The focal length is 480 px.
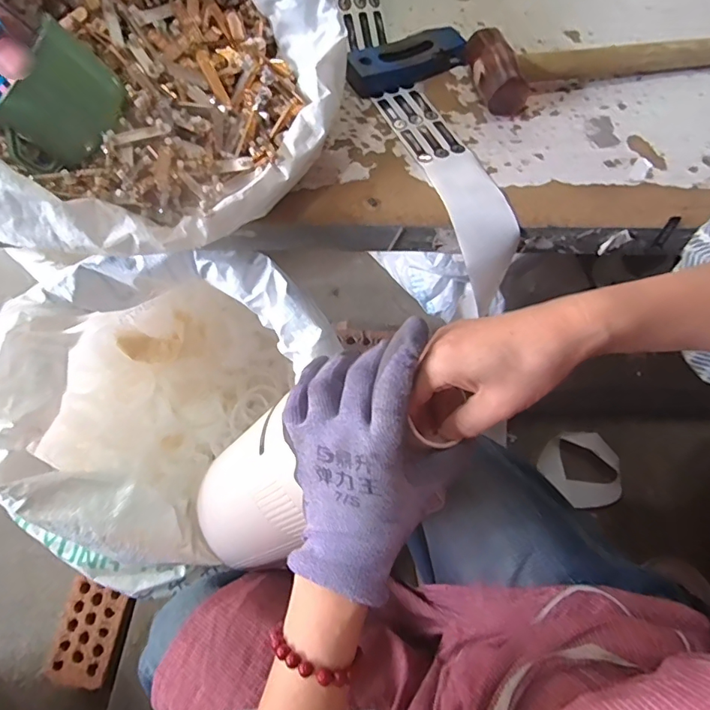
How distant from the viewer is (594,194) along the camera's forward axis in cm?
46.7

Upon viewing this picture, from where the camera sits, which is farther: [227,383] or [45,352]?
[227,383]

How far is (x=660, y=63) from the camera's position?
532 millimetres

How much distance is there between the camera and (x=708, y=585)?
83.8 centimetres

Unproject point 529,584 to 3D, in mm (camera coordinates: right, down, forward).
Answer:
(164, 216, 448)

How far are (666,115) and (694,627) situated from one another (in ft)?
1.643

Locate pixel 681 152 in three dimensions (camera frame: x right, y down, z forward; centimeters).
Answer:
(33.4, -20.7, 48.6)

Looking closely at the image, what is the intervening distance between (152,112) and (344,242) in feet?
0.677

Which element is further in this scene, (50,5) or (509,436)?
(509,436)

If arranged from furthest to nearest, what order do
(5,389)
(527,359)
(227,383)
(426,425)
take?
(227,383) → (5,389) → (426,425) → (527,359)

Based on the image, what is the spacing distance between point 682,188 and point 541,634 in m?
0.438

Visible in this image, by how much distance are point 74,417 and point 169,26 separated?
17.55 inches

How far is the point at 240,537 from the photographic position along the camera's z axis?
0.517 m

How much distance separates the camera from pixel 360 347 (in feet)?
3.172

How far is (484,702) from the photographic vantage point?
14.81 inches

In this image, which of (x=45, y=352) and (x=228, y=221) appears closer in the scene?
(x=228, y=221)

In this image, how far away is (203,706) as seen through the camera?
1.331ft

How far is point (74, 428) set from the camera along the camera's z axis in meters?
0.578

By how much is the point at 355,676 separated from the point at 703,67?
74.4cm

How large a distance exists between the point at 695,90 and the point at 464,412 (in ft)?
1.721

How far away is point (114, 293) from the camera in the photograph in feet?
1.736

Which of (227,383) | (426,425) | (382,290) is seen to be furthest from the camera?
(382,290)

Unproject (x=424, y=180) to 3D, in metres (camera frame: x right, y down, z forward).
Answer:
(0.069, -0.173, 0.471)
